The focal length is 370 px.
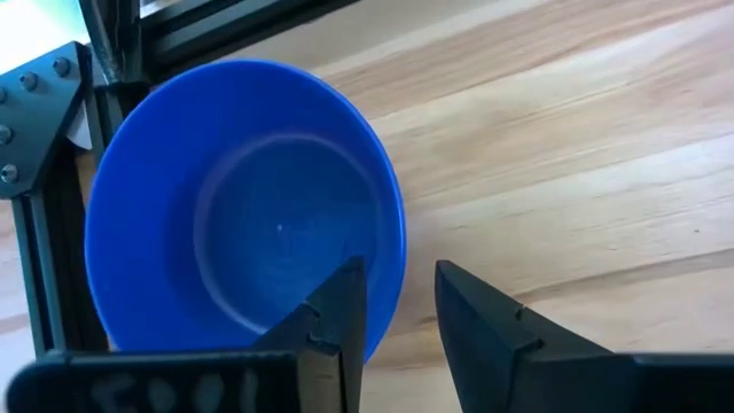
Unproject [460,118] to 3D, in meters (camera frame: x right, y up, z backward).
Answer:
(0.036, 0.037, -0.149)

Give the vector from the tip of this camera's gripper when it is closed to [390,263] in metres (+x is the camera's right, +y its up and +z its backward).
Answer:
(-0.002, -0.001, -0.034)

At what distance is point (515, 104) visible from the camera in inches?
5.66

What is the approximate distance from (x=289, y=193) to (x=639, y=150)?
138 mm

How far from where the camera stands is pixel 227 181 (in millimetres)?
170

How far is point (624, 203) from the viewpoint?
133mm

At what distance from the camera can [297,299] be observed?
16.3 centimetres

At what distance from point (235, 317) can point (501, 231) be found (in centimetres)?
12.1

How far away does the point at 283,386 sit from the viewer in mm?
36

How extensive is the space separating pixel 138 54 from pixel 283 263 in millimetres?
113

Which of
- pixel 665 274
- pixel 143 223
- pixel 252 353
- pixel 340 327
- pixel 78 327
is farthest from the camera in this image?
pixel 78 327

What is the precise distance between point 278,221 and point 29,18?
176mm

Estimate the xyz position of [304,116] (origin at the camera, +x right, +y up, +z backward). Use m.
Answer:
(-0.026, 0.037, -0.147)

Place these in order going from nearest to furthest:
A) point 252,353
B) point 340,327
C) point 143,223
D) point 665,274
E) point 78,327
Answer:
point 252,353 < point 340,327 < point 665,274 < point 143,223 < point 78,327

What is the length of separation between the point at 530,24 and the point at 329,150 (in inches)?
3.67

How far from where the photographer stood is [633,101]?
13.4 cm

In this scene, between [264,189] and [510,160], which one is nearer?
[510,160]

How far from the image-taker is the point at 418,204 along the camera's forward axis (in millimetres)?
153

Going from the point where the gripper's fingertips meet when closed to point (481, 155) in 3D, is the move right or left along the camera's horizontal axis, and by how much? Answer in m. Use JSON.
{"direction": "right", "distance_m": 0.034}

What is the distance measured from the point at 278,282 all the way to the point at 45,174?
0.126 m

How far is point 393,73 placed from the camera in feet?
0.513

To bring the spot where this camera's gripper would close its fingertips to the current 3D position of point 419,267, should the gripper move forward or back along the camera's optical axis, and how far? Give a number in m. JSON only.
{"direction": "forward", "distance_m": 0.042}

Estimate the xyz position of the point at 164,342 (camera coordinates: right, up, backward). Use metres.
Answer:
(-0.079, -0.051, -0.141)

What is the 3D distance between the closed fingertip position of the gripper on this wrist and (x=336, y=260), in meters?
0.055

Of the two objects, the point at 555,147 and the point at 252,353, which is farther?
the point at 555,147

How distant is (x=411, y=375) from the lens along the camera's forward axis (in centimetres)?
15.2

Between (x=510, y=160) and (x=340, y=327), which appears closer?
(x=340, y=327)
